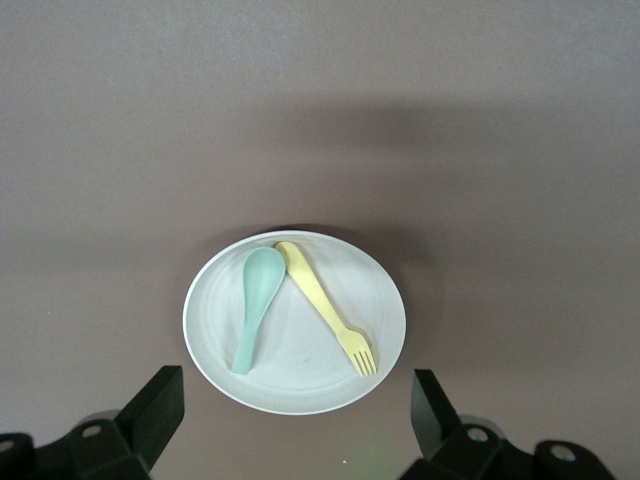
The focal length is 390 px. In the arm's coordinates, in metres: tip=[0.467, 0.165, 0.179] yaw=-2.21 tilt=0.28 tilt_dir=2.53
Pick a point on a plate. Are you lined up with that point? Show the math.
Plate: at (301, 372)
Going straight down, the gripper lands at: (308, 240)
Offset right in the image ≈ -0.013 m
Offset up in the image ≈ -0.147 m
Image right, in the arm's axes = (cos(yaw), sin(yaw)) = (cos(-2.21), sin(-2.21)) = (-0.597, -0.803)
Image up, in the arm's axes = (-sin(yaw), cos(yaw)) = (0.803, -0.597)
Move = offset right × image right + offset up × image up = -0.013 × (-0.597, -0.803) + (-0.147) × (0.803, -0.597) = (-0.110, 0.098) m
New position = tip + move = (0.467, 0.165) + (-0.110, 0.098) = (0.357, 0.263) m
Length of the move = √((-0.110)² + 0.098²) = 0.147 m
Lined up (within 0.02 m)? 0.147 ≥ 0.02, so no
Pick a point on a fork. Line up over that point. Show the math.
Fork: at (322, 305)
Going straight down, the gripper lands at: (308, 240)
Offset right in the image ≈ 0.010 m
Offset up in the image ≈ -0.064 m
Image right, in the arm's axes = (cos(yaw), sin(yaw)) = (cos(-2.21), sin(-2.21)) = (-0.597, -0.803)
Image up, in the arm's axes = (-sin(yaw), cos(yaw)) = (0.803, -0.597)
Move = offset right × image right + offset up × image up = 0.010 × (-0.597, -0.803) + (-0.064) × (0.803, -0.597) = (-0.057, 0.030) m
New position = tip + move = (0.467, 0.165) + (-0.057, 0.030) = (0.410, 0.195) m
Length of the move = √((-0.057)² + 0.030²) = 0.064 m
Lined up to begin with (within 0.02 m)? 0.064 ≥ 0.02, so no
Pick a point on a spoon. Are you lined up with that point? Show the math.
Spoon: at (255, 307)
Going straight down, the gripper lands at: (308, 240)
Offset right in the image ≈ -0.050 m
Offset up in the image ≈ -0.061 m
Image right, in the arm's axes = (cos(yaw), sin(yaw)) = (cos(-2.21), sin(-2.21)) = (-0.597, -0.803)
Image up, in the arm's axes = (-sin(yaw), cos(yaw)) = (0.803, -0.597)
Move = offset right × image right + offset up × image up = -0.050 × (-0.597, -0.803) + (-0.061) × (0.803, -0.597) = (-0.019, 0.077) m
New position = tip + move = (0.467, 0.165) + (-0.019, 0.077) = (0.448, 0.242) m
Length of the move = √((-0.019)² + 0.077²) = 0.079 m
Lined up (within 0.02 m)? 0.079 ≥ 0.02, so no
